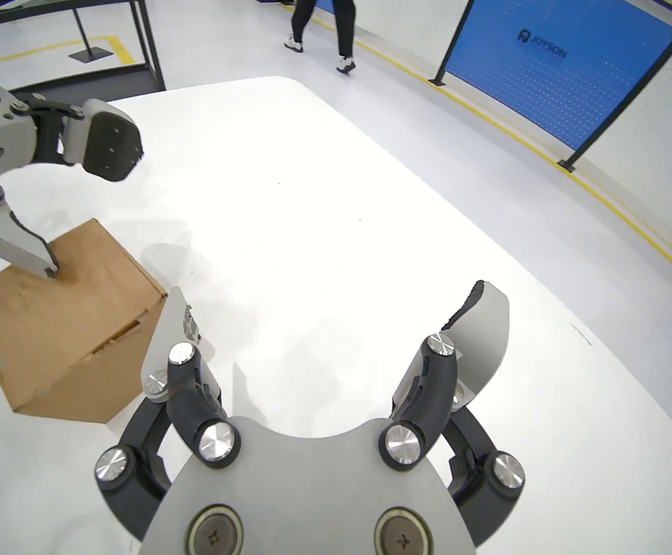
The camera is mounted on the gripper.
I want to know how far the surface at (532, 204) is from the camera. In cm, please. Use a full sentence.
The depth of the surface at (532, 204) is 152.8cm.
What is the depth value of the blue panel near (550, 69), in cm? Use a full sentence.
Relative to the camera, the blue panel near (550, 69) sits at a depth of 163.7cm.
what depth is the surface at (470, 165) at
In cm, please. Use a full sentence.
The surface at (470, 165) lies at roughly 166.1cm from the camera.
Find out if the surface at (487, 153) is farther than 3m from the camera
no
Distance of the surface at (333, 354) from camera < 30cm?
yes
